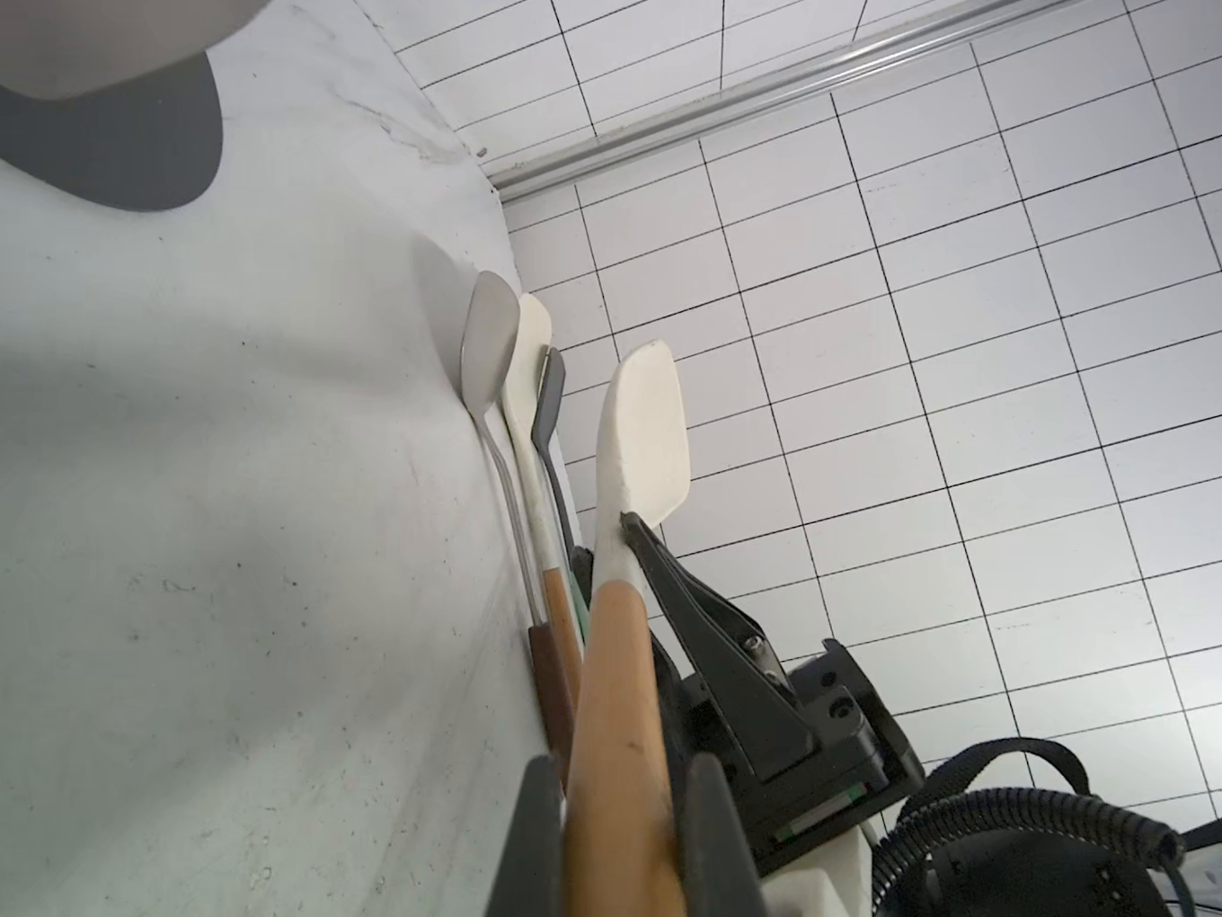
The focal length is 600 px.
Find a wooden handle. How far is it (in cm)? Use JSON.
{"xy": [624, 903], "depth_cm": 7.4}
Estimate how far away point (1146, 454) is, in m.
0.650
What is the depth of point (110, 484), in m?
0.164
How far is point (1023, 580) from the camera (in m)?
0.663
